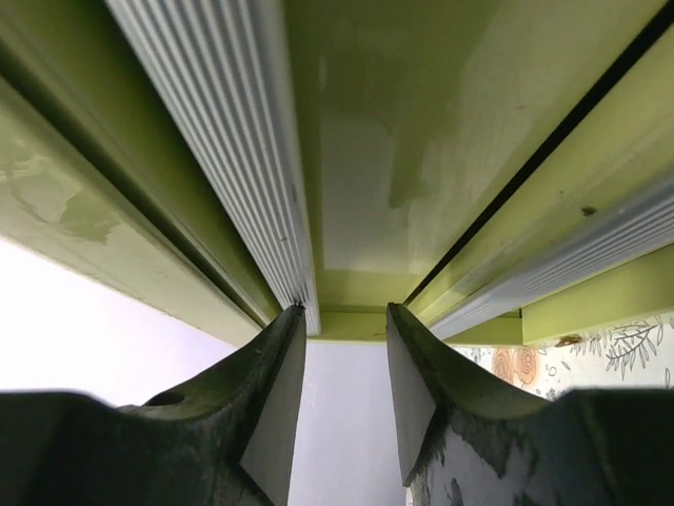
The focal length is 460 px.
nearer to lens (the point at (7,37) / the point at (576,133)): the point at (7,37)
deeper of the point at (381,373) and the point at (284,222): the point at (381,373)
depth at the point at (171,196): 0.079 metres
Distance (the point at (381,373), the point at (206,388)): 0.696 metres
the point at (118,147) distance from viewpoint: 0.063 metres
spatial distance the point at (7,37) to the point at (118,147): 0.019 metres
